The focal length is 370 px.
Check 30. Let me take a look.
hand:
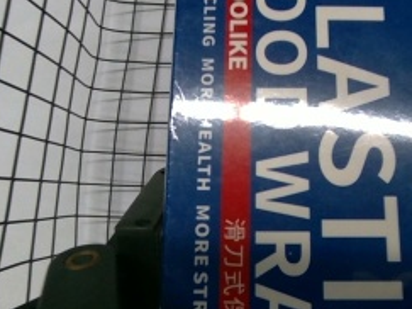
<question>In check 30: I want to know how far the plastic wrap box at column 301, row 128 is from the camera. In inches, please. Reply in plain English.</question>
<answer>Somewhere near 2.3 in.</answer>
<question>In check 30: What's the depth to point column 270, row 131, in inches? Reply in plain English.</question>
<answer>Around 2.3 in.</answer>
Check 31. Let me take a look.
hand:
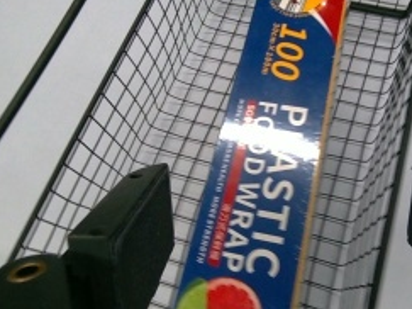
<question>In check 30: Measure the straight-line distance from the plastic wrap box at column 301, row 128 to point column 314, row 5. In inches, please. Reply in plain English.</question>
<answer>The distance is about 0.9 in.</answer>
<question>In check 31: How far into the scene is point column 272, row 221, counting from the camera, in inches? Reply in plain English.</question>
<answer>I'd estimate 6.5 in.</answer>
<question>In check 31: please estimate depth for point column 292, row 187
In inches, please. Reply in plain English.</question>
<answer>Somewhere near 6.6 in.</answer>
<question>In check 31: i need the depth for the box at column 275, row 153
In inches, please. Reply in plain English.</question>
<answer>6.9 in.</answer>
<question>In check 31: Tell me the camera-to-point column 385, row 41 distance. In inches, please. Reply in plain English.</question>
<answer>About 9.8 in.</answer>
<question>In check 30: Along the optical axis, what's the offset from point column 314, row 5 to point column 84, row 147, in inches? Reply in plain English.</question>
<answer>Point column 84, row 147 sits 4.2 in further back.</answer>
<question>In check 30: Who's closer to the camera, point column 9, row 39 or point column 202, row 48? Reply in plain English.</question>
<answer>Point column 202, row 48 is nearer the lens.</answer>
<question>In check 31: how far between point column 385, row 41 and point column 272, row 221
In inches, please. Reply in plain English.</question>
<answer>~6.7 in</answer>
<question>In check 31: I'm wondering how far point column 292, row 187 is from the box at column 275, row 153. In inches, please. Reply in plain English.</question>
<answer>My estimate is 0.7 in.</answer>
